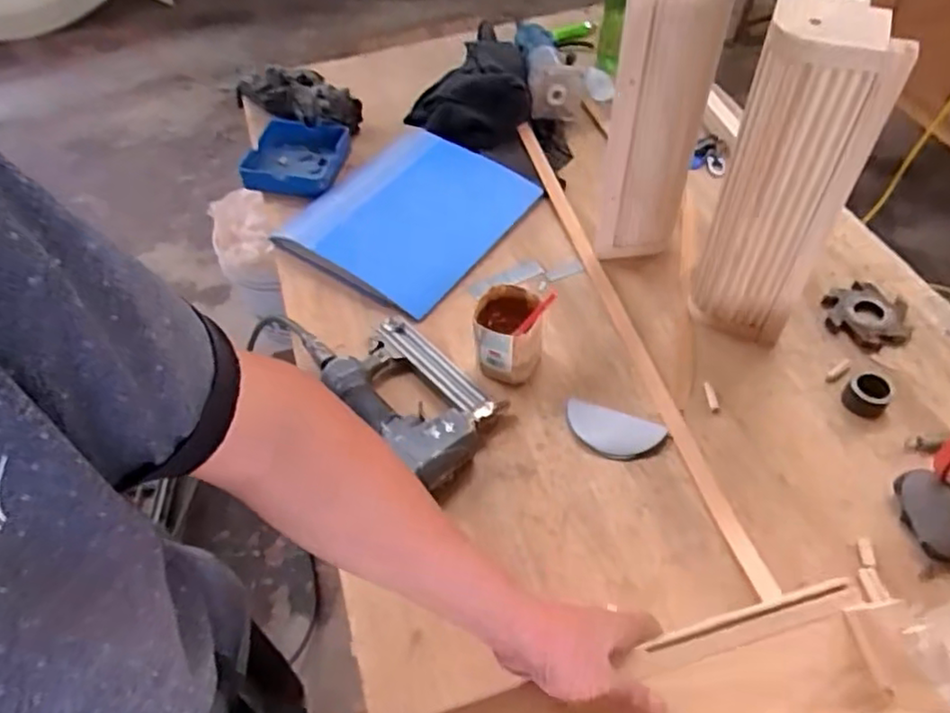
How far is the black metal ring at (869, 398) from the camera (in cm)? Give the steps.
Opposite edges: (840, 394), (892, 394)
Real size ≈ 5.9 cm
Apparent size = 892 - 840 = 52 px
Focal length ≈ 660 px
Distance = focal length * real size / apparent size = 660 * 5.9 / 52 = 74.9 cm
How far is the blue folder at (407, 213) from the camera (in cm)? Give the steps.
Opposite edges: (272, 239), (542, 191)
Real size ≈ 41.3 cm
Apparent size = sqrt((542 - 272)^2 + (239 - 191)^2) = 274 px
Distance = focal length * real size / apparent size = 660 * 41.3 / 274 = 99.5 cm
